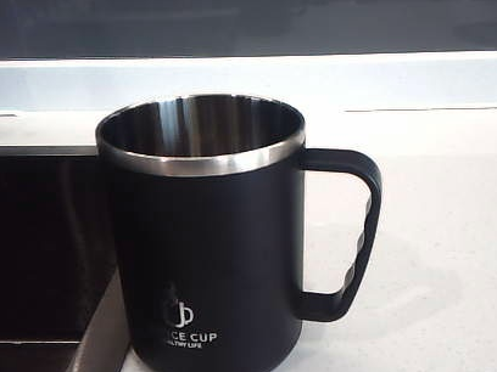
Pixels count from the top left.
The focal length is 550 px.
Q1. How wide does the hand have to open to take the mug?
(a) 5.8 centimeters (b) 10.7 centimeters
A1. (b)

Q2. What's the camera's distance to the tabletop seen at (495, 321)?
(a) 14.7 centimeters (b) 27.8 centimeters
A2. (b)

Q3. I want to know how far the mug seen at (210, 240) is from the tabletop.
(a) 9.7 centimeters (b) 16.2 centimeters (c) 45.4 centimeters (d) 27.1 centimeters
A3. (b)

